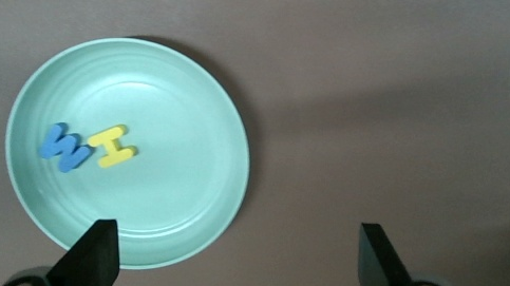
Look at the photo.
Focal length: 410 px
<question>whats the distance to the blue zigzag letter from the gripper fingers
Tell me briefly.</question>
<answer>My estimate: 9.8 inches.</answer>
<question>At what distance from the camera does the mint green plate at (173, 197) appear? Tell me briefly.</question>
<answer>About 14.2 inches.</answer>
<question>left or right to line up w/ the mint green plate? Tell me briefly.</question>
<answer>Left for the mint green plate.</answer>
